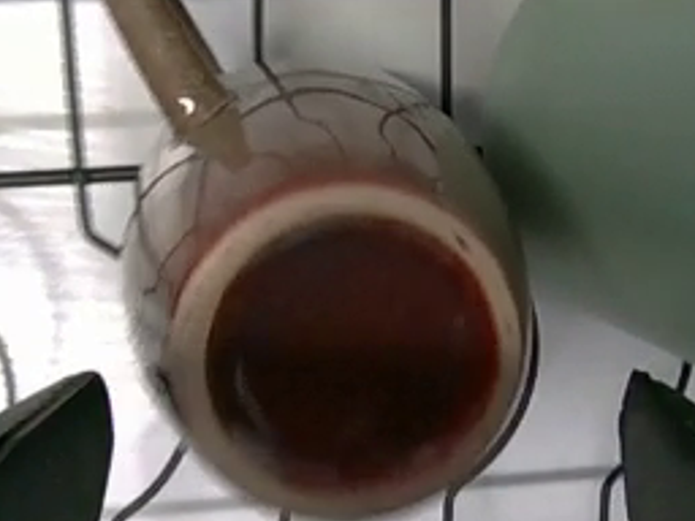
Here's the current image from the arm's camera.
Can you measure the brown glazed mug at [337, 337] to the spot at [392, 123]? (Unit: centimetres) 3.3 cm
ok so the spot at [310, 459] and the spot at [232, 112], which one is further away from the camera in this shot the spot at [232, 112]
Tell me the distance from the viewpoint to the brown glazed mug at [337, 337]. (Unit: centimetres) 12.6 cm
